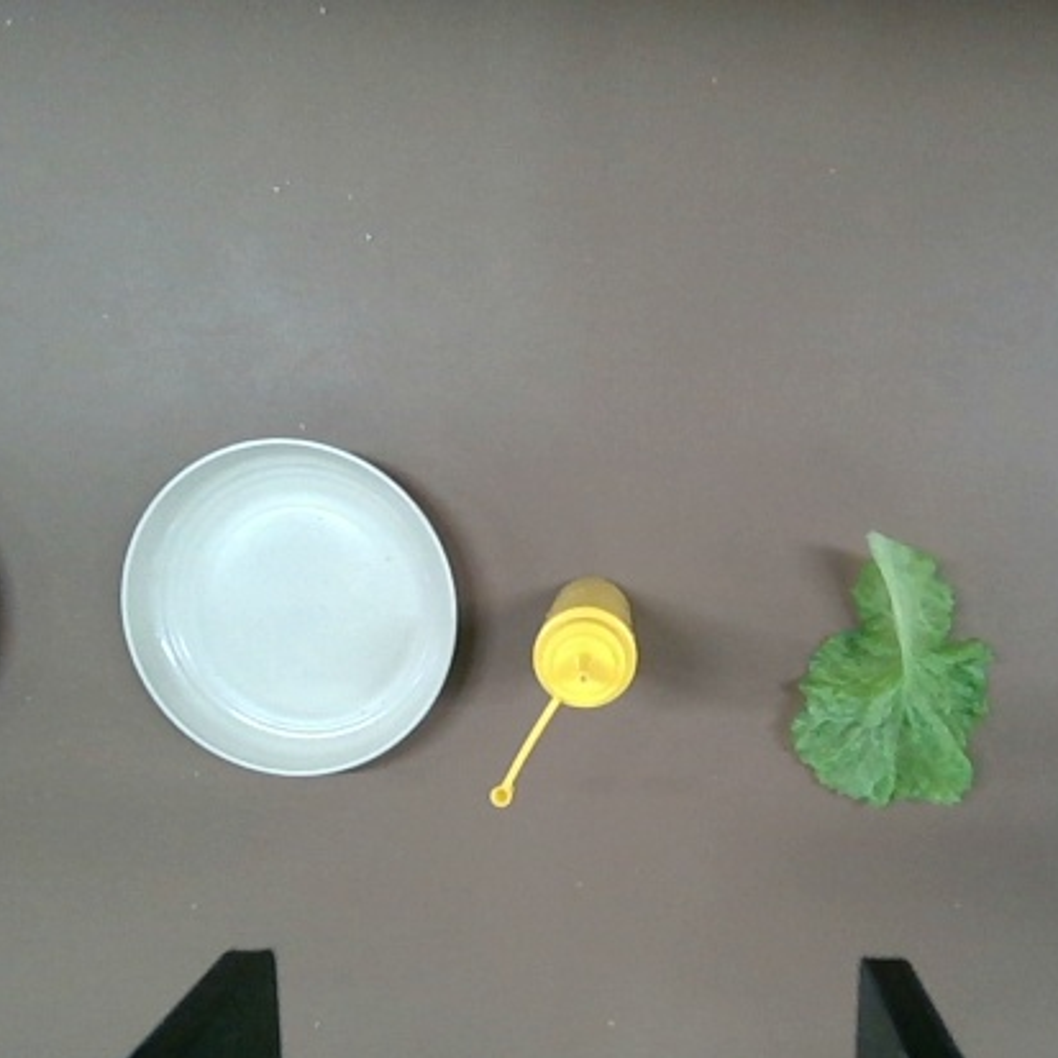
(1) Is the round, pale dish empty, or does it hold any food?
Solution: The round, pale dish is empty.
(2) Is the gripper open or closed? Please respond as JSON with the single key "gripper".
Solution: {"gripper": "open"}
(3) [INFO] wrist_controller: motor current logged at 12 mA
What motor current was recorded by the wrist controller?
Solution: 12 mA
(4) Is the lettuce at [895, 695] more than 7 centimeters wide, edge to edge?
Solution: Yep.
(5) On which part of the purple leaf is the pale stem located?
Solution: The leaf is green rather than purple, and its pale stem is at the upper end in the image.
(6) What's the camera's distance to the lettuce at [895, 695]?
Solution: 58 centimeters.
